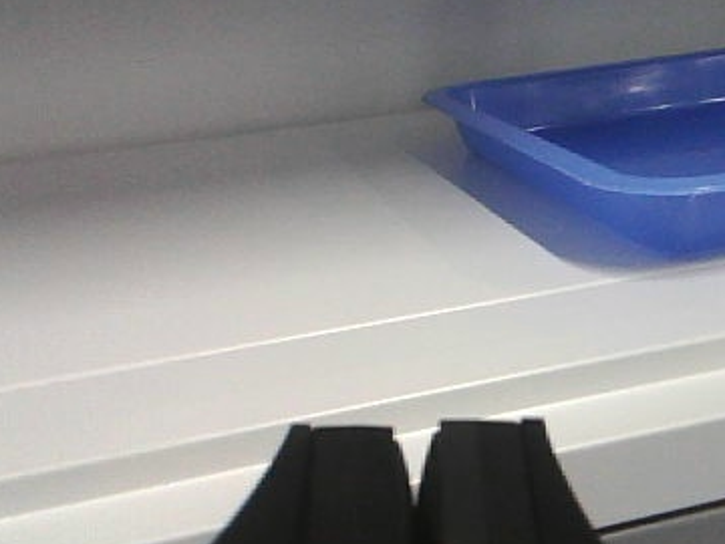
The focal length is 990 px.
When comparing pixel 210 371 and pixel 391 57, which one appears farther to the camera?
pixel 391 57

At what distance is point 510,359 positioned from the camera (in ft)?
0.906

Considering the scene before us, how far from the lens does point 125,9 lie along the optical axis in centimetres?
60.5

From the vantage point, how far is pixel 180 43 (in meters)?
0.617

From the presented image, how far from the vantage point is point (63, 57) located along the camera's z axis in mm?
605

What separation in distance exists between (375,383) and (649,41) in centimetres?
49.4

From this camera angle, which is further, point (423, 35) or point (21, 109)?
point (423, 35)

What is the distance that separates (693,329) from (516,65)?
1.362 feet

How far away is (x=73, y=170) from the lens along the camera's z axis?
57.4 cm

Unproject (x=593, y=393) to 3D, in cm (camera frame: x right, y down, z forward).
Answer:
(6.2, 3.3, 26.4)

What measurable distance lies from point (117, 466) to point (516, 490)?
0.164m

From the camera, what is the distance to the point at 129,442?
25.4 centimetres

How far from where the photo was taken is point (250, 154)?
570mm

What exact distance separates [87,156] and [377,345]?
0.368 metres

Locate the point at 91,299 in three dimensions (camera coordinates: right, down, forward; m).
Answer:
(-0.097, 0.010, 0.363)

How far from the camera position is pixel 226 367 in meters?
0.292

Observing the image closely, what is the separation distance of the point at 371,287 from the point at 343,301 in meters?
0.014

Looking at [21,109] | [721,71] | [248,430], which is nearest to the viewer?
[248,430]

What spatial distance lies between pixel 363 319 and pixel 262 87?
35.2 cm

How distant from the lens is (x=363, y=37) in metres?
0.639

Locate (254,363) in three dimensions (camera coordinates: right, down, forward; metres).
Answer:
(-0.031, 0.027, 0.292)

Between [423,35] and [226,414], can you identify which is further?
[423,35]

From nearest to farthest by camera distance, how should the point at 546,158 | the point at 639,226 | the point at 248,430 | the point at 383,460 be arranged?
the point at 383,460
the point at 248,430
the point at 639,226
the point at 546,158
